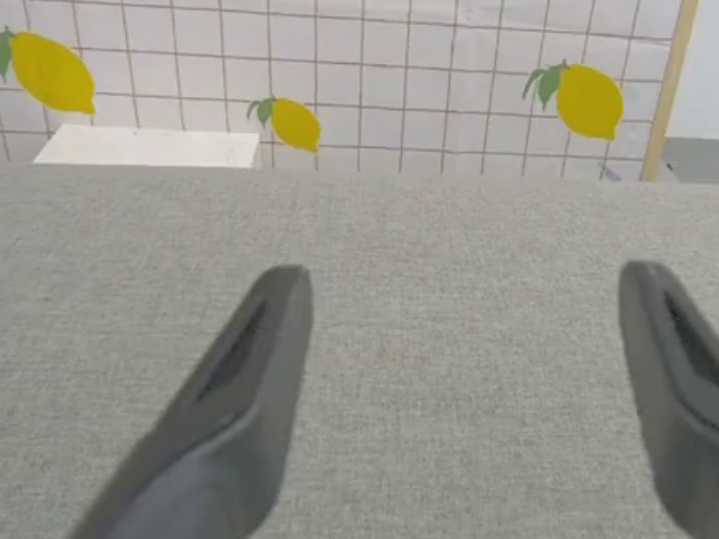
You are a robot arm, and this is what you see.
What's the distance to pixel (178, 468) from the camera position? Approx. 83 millimeters
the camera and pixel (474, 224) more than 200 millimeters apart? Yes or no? Yes
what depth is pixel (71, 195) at Approx. 397 millimeters
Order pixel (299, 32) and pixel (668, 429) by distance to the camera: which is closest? Pixel (668, 429)
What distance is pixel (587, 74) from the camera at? Approx. 907 millimeters
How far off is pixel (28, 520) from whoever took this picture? Approx. 234 millimeters
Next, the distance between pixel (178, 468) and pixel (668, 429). Approx. 59 millimeters
